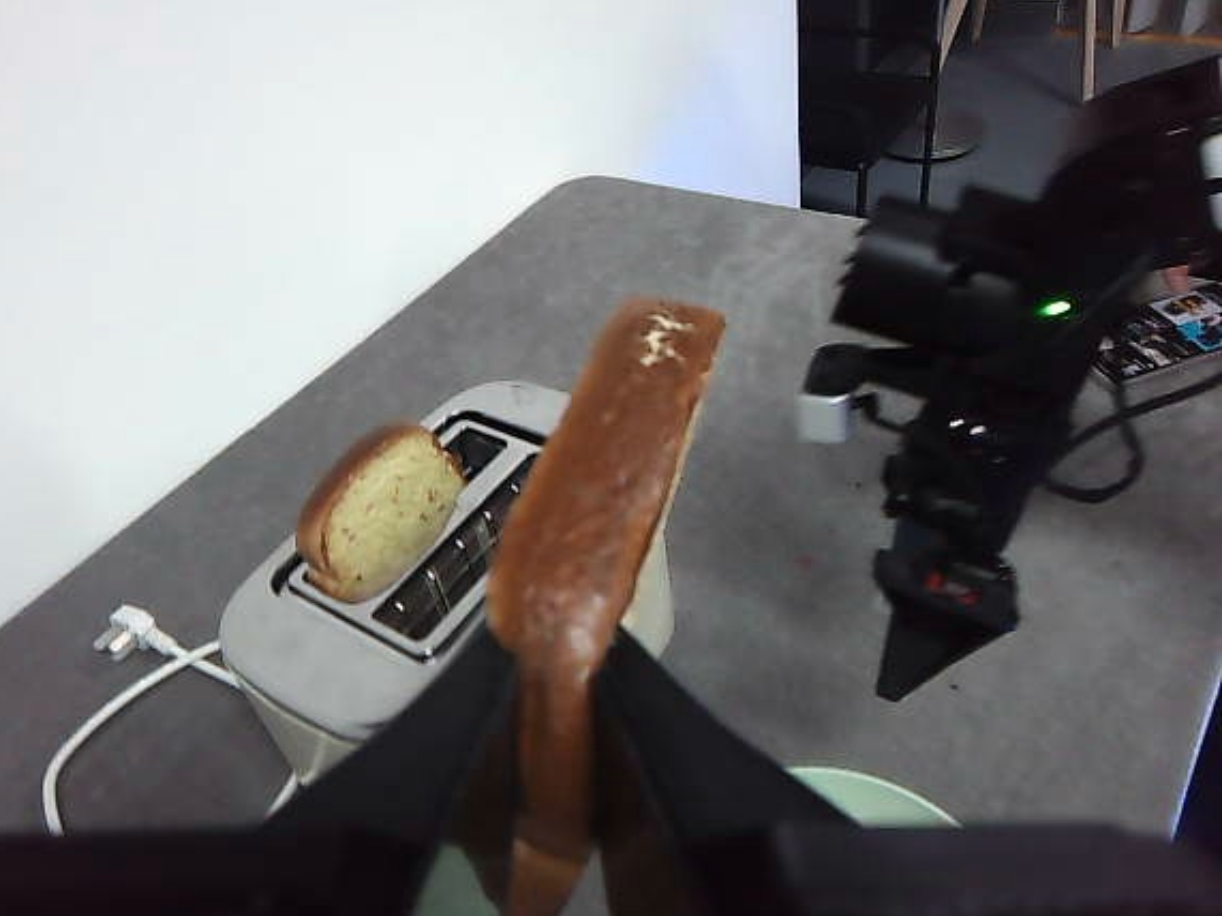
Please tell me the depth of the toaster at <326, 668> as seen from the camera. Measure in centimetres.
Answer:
Around 47.2 centimetres.
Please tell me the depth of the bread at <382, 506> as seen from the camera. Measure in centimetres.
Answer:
Around 52.5 centimetres.
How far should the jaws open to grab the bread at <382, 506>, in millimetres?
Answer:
67 millimetres wide.
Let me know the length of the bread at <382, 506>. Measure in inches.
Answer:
It's about 3.9 inches long.
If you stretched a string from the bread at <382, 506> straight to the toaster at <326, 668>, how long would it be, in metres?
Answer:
It's about 0.094 metres.
